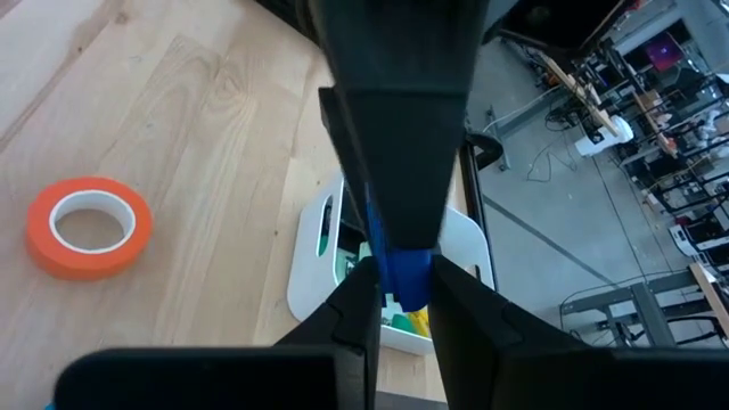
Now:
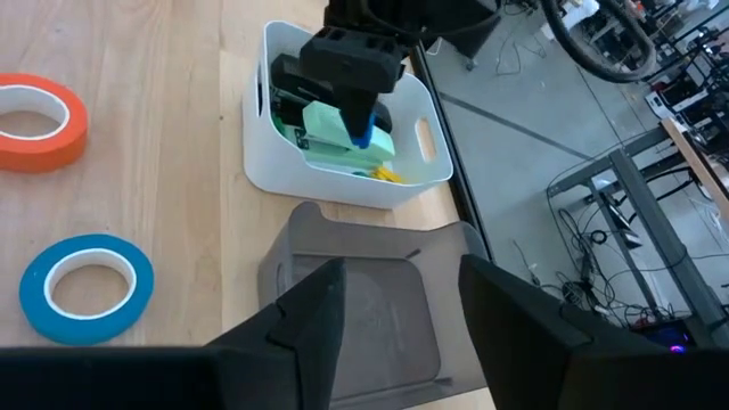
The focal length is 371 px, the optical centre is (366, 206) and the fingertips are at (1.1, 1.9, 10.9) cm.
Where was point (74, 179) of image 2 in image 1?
[117, 292]
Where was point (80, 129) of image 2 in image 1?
[140, 245]
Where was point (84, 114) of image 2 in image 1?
[148, 222]
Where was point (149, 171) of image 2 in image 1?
[193, 289]
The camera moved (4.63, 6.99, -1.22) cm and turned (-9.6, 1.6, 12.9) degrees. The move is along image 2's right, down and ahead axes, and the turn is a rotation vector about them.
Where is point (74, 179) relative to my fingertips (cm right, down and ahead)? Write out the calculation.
Match in image 1: (117, 292)
Lens distortion: small
Without the rotation = (117, 292) rotated by (9.6, -1.6, -12.9) degrees = (130, 283)
Parallax in y = 283 - 179 = 104 px
Pixels from centre = 283 - 206 = 77 px
Depth = (focal length * move down - pixels from centre * move ahead) / parallax = (371 * 6.99 - 77 * (-1.22)) / 104 = (2593.29 - (-93.94)) / 104 = 2687.23 / 104 = 25.8 cm
Right of the camera ≈ -20.6 cm
Down from the camera ≈ -1.9 cm
Offset = (right, down, depth) - fingertips = (-20.6, -1.9, 25.8) - (1.1, 1.9, 10.9) = (-21.7, -3.8, 14.9) cm
Would closing now pinch that exact spot? no
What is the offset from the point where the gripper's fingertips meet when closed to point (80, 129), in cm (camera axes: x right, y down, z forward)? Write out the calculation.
Match in image 1: (140, 245)
Lens distortion: small
Without the rotation = (140, 245) rotated by (9.6, -1.6, -12.9) degrees = (137, 234)
Parallax in y = 234 - 129 = 105 px
Pixels from centre = 234 - 206 = 28 px
Depth = (focal length * move down - pixels from centre * move ahead) / parallax = (371 * 6.99 - 28 * (-1.22)) / 105 = (2593.29 - (-34.16)) / 105 = 2627.45 / 105 = 25.0 cm
Right of the camera ≈ -19.6 cm
Down from the camera ≈ -5.3 cm
Offset = (right, down, depth) - fingertips = (-19.6, -5.3, 25.0) - (1.1, 1.9, 10.9) = (-20.7, -7.2, 14.1) cm
Would closing now pinch that exact spot? no
